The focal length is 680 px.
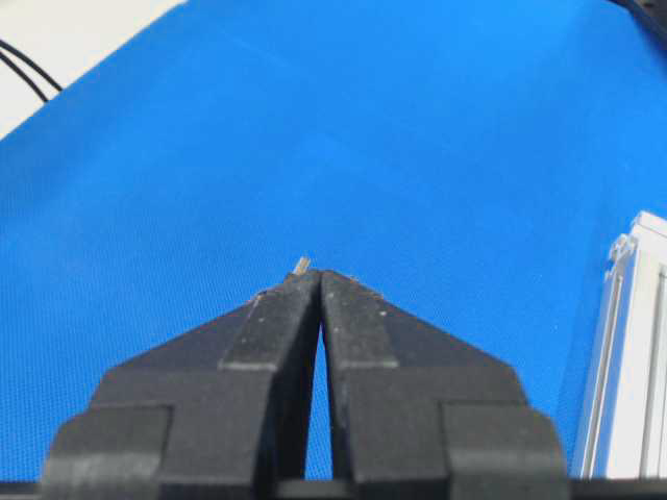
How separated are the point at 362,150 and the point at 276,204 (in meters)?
0.059

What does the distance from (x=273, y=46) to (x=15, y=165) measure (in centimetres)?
15.2

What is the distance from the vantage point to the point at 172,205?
29.0 centimetres

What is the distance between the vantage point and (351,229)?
302 mm

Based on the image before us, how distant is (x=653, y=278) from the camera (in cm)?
29.4

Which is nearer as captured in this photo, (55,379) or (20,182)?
(55,379)

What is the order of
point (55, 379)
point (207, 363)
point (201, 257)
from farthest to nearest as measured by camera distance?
point (201, 257)
point (55, 379)
point (207, 363)

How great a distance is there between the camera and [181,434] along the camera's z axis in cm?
6.7

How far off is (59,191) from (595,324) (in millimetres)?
235

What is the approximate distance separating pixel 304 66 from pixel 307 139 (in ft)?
0.180

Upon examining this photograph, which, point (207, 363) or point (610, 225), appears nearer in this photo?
point (207, 363)

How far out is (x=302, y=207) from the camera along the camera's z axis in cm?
30.4

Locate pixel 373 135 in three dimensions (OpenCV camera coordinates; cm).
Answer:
(2.2, -6.2, 34.2)

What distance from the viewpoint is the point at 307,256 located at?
0.942 ft

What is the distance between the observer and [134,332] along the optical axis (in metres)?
0.249

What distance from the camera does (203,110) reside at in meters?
0.329

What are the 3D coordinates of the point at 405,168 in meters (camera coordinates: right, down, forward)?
(0.038, -0.045, 0.333)

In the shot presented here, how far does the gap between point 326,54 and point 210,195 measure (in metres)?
0.123

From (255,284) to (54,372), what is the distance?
3.23 inches

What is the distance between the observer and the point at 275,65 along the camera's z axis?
1.180ft

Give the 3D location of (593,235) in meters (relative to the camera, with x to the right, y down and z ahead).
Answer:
(0.127, -0.011, 0.325)

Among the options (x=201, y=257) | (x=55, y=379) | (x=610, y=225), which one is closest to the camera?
(x=55, y=379)

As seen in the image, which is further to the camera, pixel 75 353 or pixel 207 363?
pixel 75 353
